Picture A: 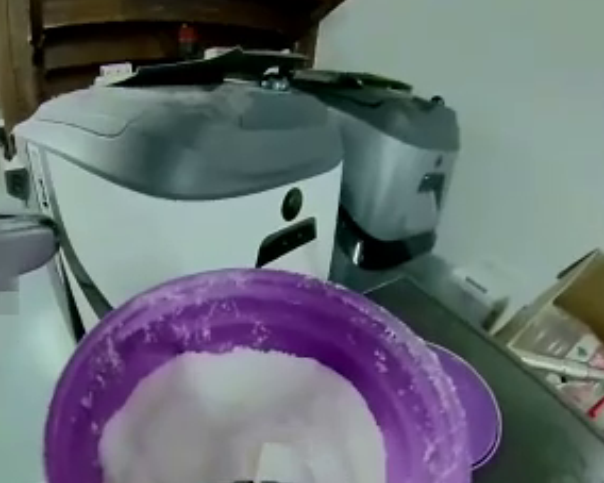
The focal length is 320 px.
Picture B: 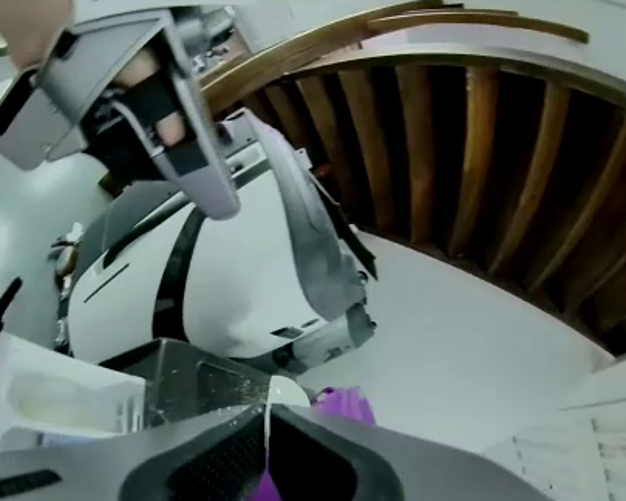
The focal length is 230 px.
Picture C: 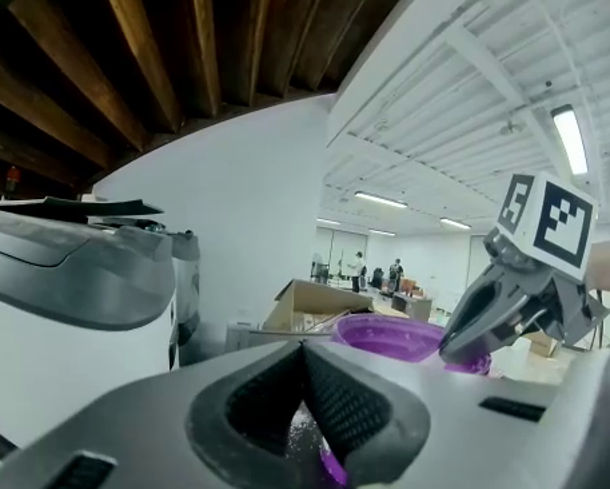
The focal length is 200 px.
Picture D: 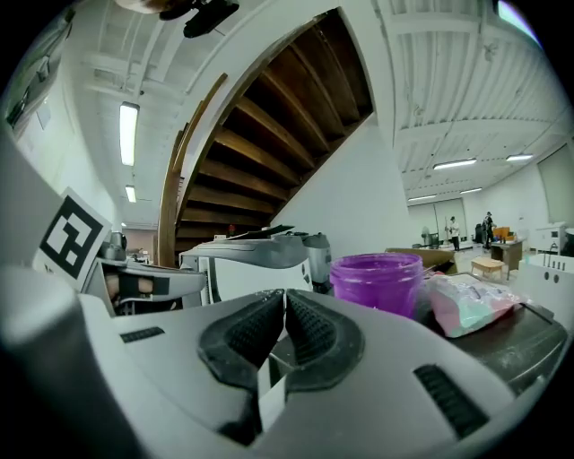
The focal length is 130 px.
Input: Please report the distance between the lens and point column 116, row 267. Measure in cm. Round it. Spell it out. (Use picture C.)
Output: Nineteen centimetres
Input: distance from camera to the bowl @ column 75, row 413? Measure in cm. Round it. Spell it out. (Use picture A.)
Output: Ten centimetres
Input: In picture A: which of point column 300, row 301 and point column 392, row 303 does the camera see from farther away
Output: Point column 392, row 303
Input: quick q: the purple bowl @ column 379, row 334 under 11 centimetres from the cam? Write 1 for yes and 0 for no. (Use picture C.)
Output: 0
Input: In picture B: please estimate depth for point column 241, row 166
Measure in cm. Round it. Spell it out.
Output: Fifty-one centimetres
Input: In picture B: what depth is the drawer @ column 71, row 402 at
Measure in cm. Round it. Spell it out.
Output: Twelve centimetres
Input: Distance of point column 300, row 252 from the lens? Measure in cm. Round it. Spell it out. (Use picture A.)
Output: Fifty-eight centimetres
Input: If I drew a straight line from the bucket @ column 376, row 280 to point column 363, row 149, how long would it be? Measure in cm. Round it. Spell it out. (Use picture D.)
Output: One hundred seventy centimetres
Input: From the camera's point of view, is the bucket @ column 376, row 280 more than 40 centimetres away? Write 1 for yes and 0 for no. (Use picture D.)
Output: 0
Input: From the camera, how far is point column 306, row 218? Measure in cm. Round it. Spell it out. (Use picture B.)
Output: Forty-six centimetres
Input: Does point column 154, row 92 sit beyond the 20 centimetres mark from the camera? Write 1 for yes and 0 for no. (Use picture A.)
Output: 1
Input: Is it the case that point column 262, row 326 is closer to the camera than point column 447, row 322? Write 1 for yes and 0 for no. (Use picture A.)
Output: 1
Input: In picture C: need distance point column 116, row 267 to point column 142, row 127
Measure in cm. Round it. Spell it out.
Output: One hundred thirty-five centimetres
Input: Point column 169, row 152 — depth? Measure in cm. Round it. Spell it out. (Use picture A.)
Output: Thirty-seven centimetres
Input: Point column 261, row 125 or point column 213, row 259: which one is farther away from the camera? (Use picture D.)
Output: Point column 261, row 125
